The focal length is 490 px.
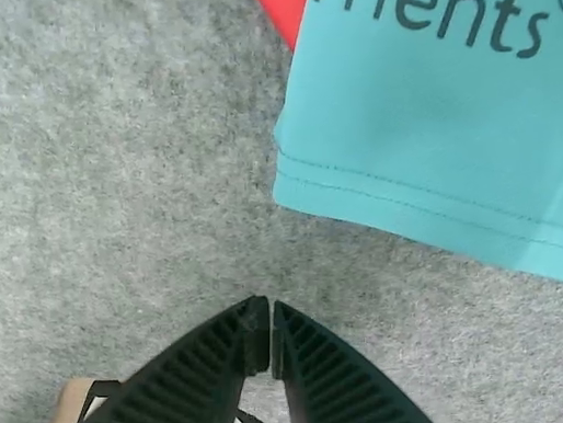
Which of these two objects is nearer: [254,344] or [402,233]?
[254,344]

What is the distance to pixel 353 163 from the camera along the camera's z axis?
153 millimetres

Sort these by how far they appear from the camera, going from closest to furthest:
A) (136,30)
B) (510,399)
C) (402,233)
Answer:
(402,233) → (136,30) → (510,399)

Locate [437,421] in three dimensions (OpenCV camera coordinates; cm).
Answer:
(8.2, 11.0, 25.2)

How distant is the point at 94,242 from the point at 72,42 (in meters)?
0.08

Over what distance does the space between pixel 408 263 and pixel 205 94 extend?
111 millimetres

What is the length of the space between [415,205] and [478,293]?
8.7 cm

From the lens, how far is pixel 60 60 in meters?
0.19

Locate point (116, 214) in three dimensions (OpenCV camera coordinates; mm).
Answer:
(-71, 1, 217)

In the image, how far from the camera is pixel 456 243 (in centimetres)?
16.1

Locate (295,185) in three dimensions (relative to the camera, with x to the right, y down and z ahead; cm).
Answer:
(0.4, -0.8, 16.0)

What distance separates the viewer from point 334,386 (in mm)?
97

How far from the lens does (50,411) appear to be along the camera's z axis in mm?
272

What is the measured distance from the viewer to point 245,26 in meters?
0.18

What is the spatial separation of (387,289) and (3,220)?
0.17 meters

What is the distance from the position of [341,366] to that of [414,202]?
2.78 inches

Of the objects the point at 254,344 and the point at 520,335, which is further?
the point at 520,335

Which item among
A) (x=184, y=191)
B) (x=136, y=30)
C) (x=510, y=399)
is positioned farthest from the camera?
(x=510, y=399)

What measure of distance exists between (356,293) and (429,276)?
0.111 feet

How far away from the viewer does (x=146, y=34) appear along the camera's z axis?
7.27 inches

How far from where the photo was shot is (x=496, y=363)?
0.770ft

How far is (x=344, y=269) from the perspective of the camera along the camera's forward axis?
0.22 metres

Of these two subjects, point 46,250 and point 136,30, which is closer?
point 136,30
